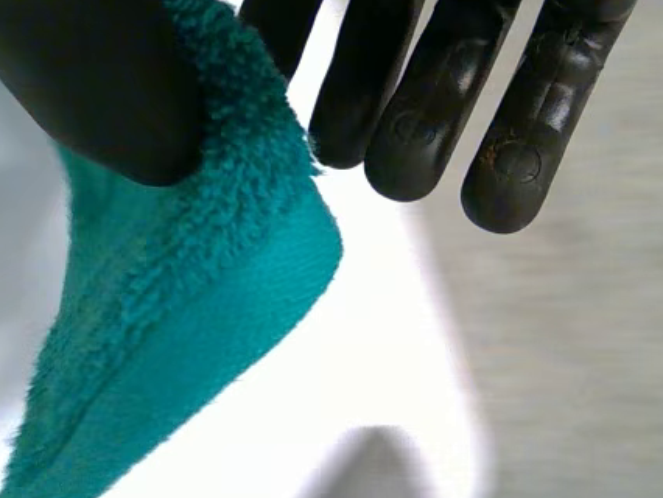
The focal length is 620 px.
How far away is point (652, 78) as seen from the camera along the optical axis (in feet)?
1.886

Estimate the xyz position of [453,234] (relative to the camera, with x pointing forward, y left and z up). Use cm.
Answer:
(69.8, -13.8, 1.7)

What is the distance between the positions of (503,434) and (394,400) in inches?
9.26

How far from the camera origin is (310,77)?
0.568m

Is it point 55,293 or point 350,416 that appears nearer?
point 55,293

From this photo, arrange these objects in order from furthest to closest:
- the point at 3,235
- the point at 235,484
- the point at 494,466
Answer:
the point at 494,466, the point at 235,484, the point at 3,235

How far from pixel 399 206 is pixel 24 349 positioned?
47.0cm

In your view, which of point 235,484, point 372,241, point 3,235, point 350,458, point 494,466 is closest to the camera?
point 3,235

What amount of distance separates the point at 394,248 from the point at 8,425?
0.437m

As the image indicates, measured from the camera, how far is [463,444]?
669 mm

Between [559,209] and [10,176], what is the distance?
0.528 m

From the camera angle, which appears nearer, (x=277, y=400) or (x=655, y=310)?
(x=277, y=400)

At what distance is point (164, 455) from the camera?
1.054 ft

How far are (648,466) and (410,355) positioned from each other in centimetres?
28.5

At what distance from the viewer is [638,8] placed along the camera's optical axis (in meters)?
0.567

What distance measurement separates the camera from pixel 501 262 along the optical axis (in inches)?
26.80

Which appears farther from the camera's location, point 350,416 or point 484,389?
point 484,389

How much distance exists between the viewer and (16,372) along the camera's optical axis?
26.4 centimetres

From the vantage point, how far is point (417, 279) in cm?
67.4

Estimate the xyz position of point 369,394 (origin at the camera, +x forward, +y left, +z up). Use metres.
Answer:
(0.517, -0.031, -0.120)

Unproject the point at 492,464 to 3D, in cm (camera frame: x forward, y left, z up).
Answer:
(73.6, -18.8, -25.2)

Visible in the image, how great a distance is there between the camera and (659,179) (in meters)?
0.592

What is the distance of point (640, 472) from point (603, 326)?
16.1 cm
